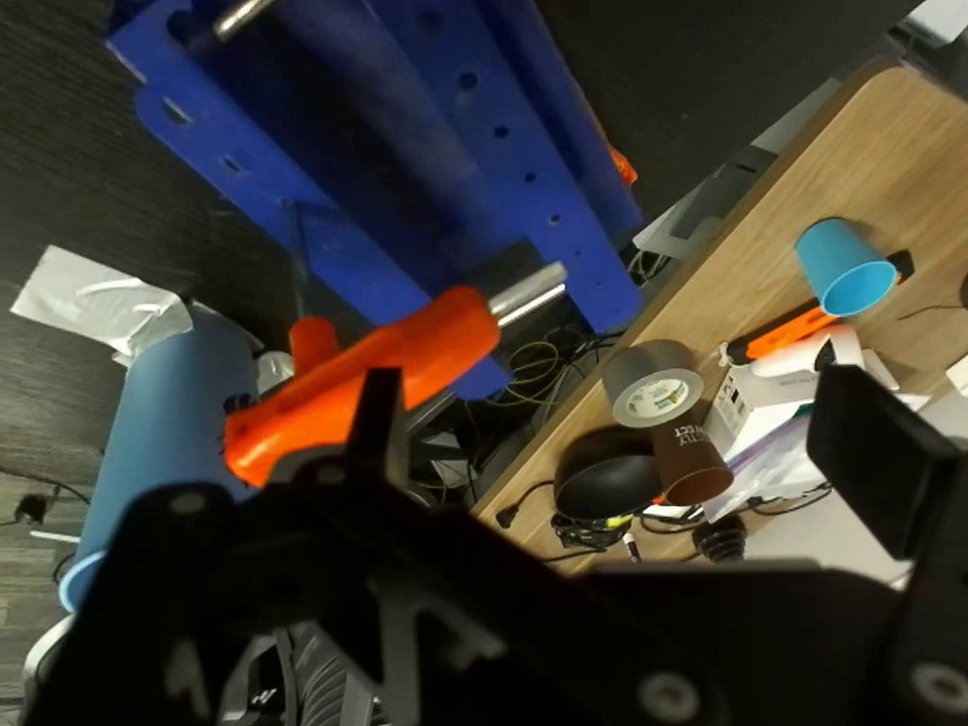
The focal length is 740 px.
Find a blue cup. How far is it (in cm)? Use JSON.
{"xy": [848, 270], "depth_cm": 74.0}
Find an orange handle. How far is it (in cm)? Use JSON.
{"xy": [445, 336], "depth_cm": 17.6}
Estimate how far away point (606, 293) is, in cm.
30.8
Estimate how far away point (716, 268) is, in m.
0.823
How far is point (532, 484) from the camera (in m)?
1.111
